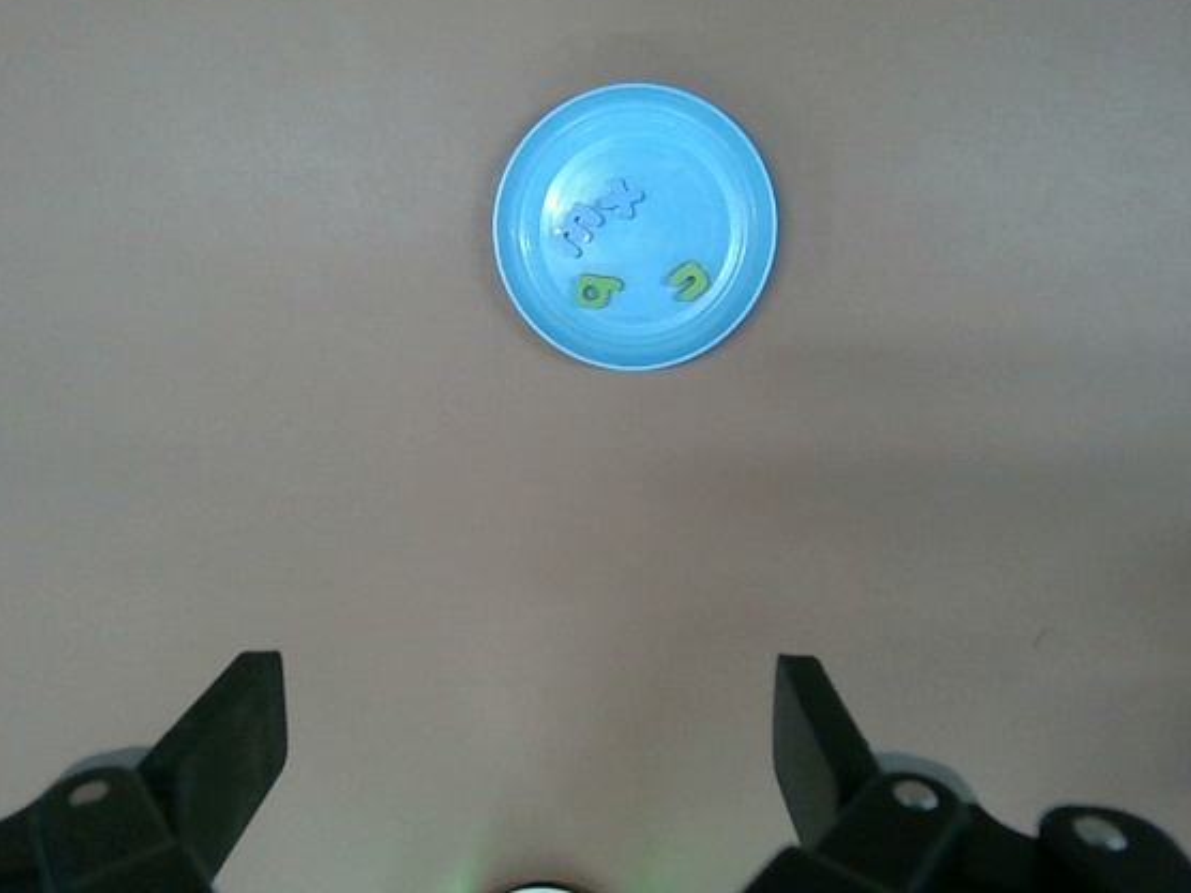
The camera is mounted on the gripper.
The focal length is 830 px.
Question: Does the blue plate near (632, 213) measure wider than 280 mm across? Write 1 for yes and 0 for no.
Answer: 0

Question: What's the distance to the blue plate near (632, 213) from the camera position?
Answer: 601 mm

